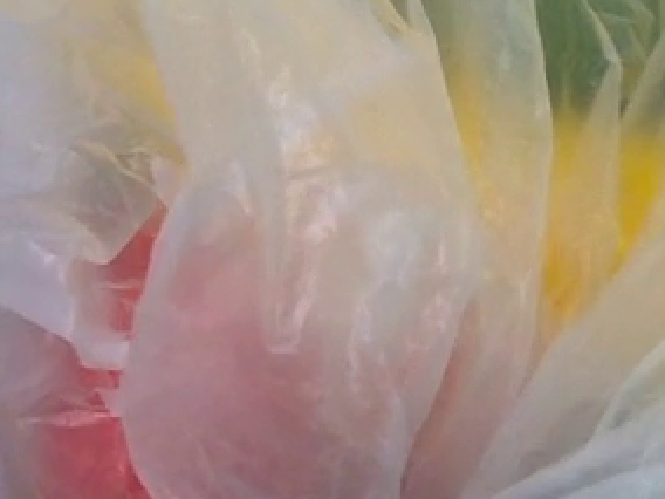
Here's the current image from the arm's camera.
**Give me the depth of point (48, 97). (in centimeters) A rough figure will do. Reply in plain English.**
Measured from the camera, point (48, 97) is 16cm away.

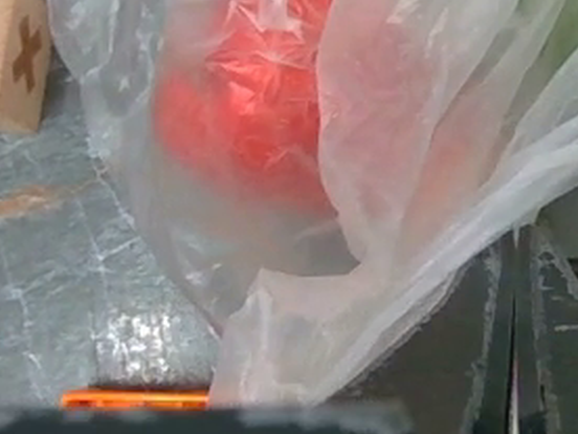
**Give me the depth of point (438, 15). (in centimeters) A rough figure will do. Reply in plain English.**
Measured from the camera, point (438, 15) is 16cm away.

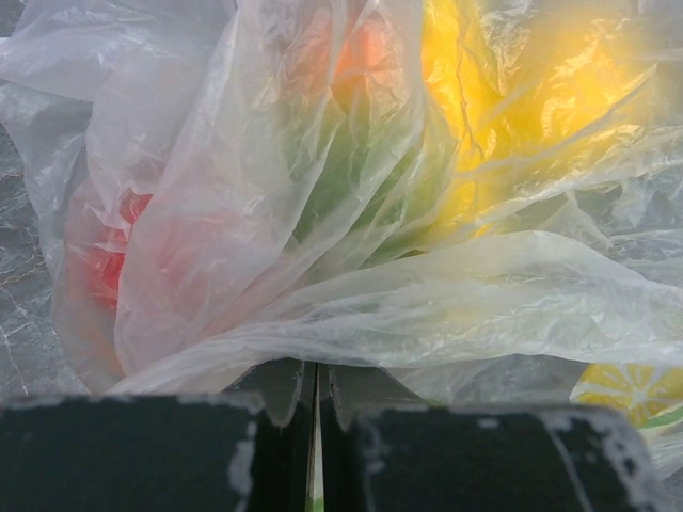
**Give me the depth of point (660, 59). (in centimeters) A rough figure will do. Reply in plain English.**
Measured from the camera, point (660, 59) is 21cm away.

